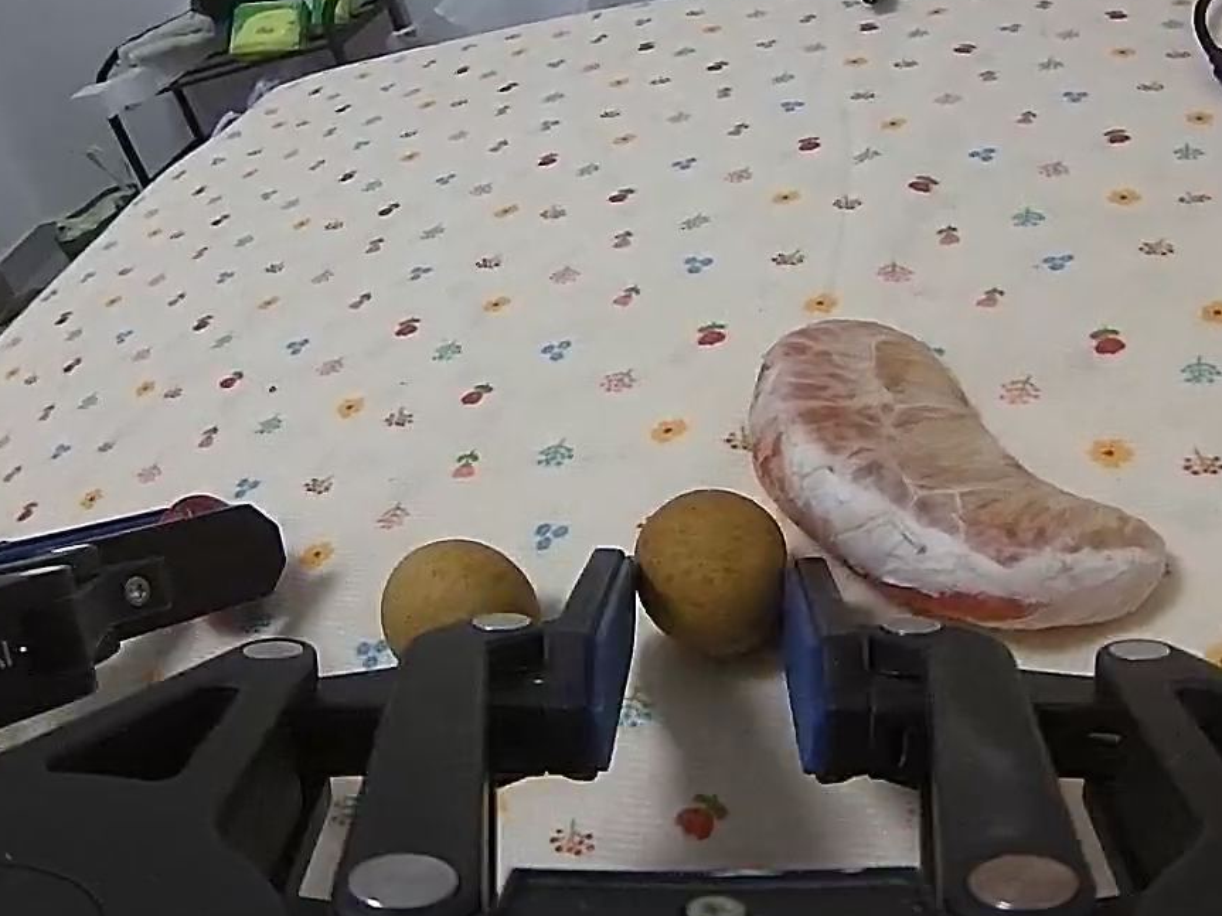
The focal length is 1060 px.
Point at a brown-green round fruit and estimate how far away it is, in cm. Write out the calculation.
Position in the image: (712, 555)
Edge pixels: (699, 652), (719, 491)
Size in pixels = sqrt((719 - 699)^2 + (652 - 491)^2) = 162 px
True size ≈ 2.2 cm
Depth = focal length * true size / size in pixels = 1060 * 2.2 / 162 = 14.4 cm
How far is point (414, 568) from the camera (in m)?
0.17
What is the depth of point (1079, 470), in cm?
18.1
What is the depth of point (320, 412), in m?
0.25
